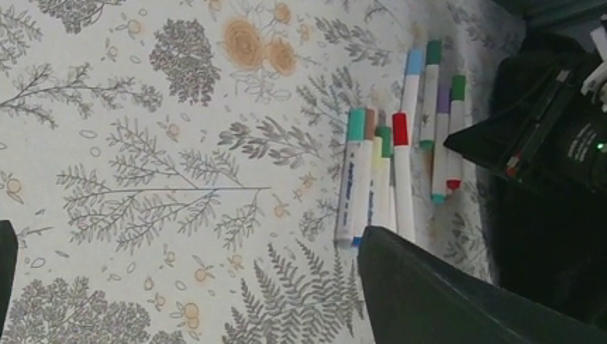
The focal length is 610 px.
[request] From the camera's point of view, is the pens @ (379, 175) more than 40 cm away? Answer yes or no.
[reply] yes
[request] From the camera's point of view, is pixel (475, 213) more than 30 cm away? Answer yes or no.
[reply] yes
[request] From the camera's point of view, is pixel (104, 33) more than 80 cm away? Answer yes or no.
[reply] no
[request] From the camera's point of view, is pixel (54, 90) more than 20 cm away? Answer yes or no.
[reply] yes
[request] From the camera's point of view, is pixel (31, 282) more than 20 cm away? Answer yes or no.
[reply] yes
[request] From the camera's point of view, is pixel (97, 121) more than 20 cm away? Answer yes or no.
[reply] yes
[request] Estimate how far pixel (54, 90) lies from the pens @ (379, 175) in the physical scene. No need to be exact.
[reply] My estimate is 30 cm.
